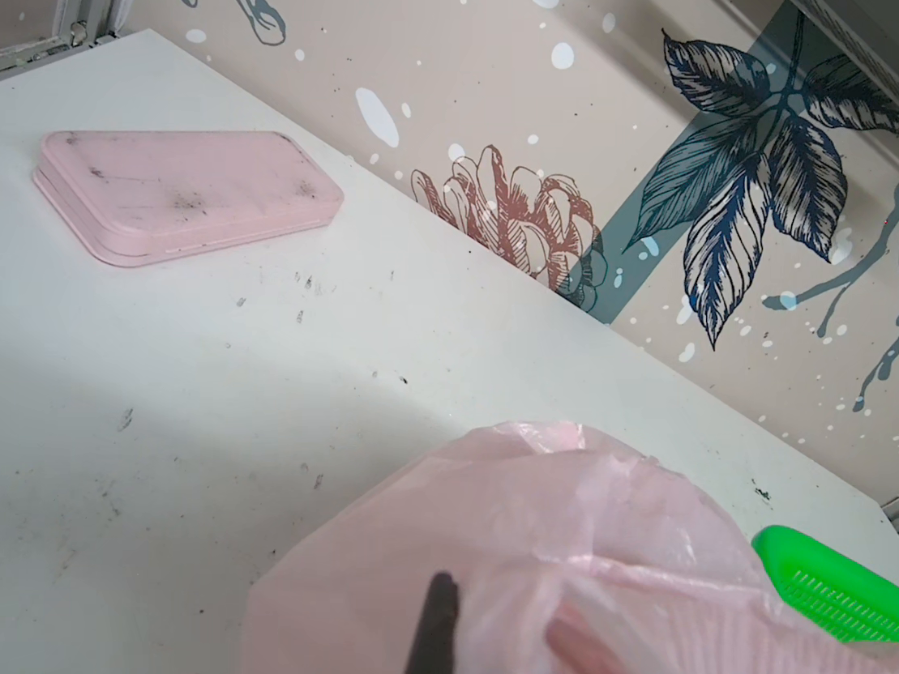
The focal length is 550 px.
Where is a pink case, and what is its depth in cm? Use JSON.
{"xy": [154, 194], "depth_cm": 33.3}
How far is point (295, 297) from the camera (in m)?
0.390
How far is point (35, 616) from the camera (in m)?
0.197
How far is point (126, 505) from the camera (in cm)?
23.8
